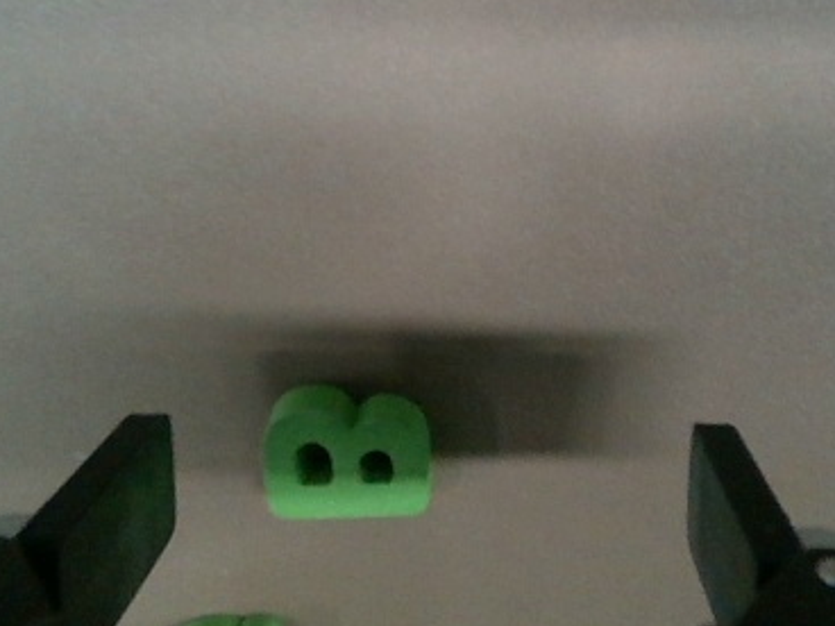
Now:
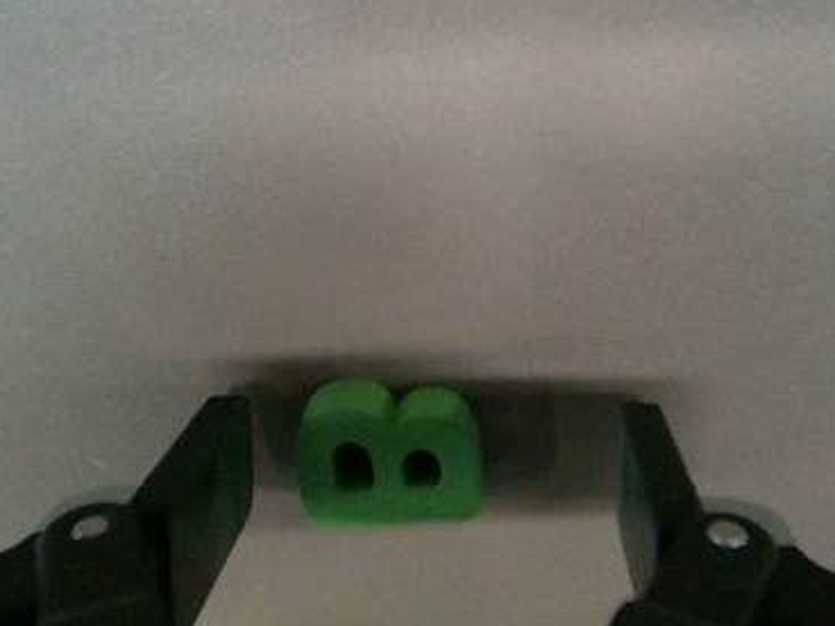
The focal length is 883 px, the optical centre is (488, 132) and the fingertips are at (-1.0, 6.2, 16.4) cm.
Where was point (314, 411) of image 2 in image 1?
[278, 414]
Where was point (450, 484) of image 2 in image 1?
[402, 482]
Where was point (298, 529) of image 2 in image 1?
[260, 517]
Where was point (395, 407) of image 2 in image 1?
[355, 410]
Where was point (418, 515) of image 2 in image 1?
[373, 508]
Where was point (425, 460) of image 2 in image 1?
[381, 460]
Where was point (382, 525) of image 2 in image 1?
[339, 516]
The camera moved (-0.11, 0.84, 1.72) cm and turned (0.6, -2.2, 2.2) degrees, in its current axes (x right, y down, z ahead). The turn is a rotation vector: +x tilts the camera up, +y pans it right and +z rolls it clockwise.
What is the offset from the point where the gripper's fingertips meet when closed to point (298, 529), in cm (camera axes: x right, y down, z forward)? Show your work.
Same point in image 1: (260, 517)
Lens distortion: small, but there's too little parallax to triangulate reliably
Estimated depth ≈ 16.2 cm
Right of the camera = (x − centre x) × depth ÷ focal length = (298 − 488) × 16.2 ÷ 883 = -3.5 cm
Down from the camera = (y − centre y) × depth ÷ focal length = (529 − 132) × 16.2 ÷ 883 = 7.3 cm
From the fingertips = (right, down, depth) − fingertips = (-3.5, 7.3, 16.2) − (-1.0, 6.2, 16.4) = (-2.5, 1.1, -0.2) cm
Between the fingers? maybe
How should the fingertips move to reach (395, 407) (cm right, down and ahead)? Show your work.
Same point in image 1: (355, 410)
Lens distortion: small
Without the rotation = (355, 410) rotated by (-0.6, 2.2, -2.2) degrees = (400, 423)
Parallax in y = 423 − 407 = 16 px
Pixels from centre = 423 − 132 = 291 px
Depth = (focal length × move down − pixels from centre × move ahead) ÷ parallax = (883 × 0.84 − 291 × 1.72) ÷ 16 = (741.72 − 500.52) ÷ 16 = 241.2 ÷ 16 = 15.1 cm
Right of the camera = (x − centre x) × depth ÷ focal length = (395 − 488) × 15.1 ÷ 883 = -1.6 cm
Down from the camera = (y − centre y) × depth ÷ focal length = (407 − 132) × 15.1 ÷ 883 = 4.7 cm
From the fingertips = (right, down, depth) − fingertips = (-1.6, 4.7, 15.1) − (-1.0, 6.2, 16.4) = (-0.6, -1.5, -1.3) cm
Between the fingers? maybe
